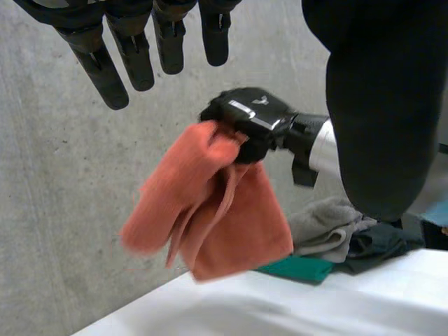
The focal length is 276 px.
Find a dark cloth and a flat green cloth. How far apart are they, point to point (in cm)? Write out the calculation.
Dark cloth: at (378, 242), depth ≈ 59.7 cm
Flat green cloth: at (297, 267), depth ≈ 63.6 cm
Offset across the image ≈ 18.0 cm
Depth offset = 63.6 - 59.7 = 3.9 cm
Total distance = √(offset across the image² + depth offset²) = √(18.0² + 3.9²) = 18.4 cm
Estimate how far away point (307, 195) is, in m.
1.32
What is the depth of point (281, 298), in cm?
57.0
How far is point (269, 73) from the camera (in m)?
1.20
